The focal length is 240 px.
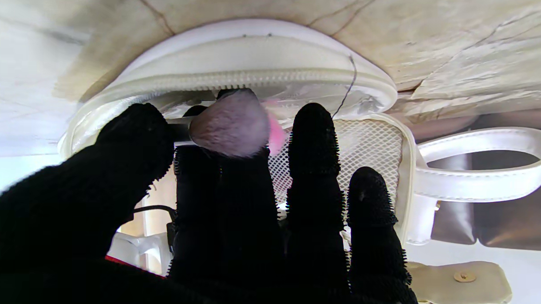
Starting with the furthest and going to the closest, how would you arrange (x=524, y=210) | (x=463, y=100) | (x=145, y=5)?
(x=524, y=210) > (x=463, y=100) > (x=145, y=5)

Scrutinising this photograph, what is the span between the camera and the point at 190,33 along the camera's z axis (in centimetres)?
6.4

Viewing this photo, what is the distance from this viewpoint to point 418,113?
23.1 cm

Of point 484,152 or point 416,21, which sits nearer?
point 416,21

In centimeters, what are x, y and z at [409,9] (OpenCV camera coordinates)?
(3.4, -3.5, 6.1)

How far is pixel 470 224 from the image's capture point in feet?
1.37

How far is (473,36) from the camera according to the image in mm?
79

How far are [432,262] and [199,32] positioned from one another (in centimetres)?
54.7

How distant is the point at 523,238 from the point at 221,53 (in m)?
0.54

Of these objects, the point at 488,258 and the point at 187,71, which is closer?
the point at 187,71

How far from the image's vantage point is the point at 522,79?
0.14m

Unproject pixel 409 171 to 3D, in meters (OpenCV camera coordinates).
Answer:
(0.092, 0.013, 0.162)

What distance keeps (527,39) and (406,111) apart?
0.14 meters

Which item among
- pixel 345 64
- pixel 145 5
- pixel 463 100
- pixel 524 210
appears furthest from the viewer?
pixel 524 210

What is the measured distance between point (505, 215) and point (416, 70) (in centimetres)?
44.8

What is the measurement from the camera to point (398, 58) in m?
0.10

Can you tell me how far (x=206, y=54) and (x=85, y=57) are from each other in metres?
0.04

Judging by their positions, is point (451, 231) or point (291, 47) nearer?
point (291, 47)

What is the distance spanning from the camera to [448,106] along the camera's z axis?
0.727 ft

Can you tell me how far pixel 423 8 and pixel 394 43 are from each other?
0.065 feet

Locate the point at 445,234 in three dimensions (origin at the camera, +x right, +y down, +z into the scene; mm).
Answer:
(314, 149, 437)

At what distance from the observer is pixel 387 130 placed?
170 millimetres

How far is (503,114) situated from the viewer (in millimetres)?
411
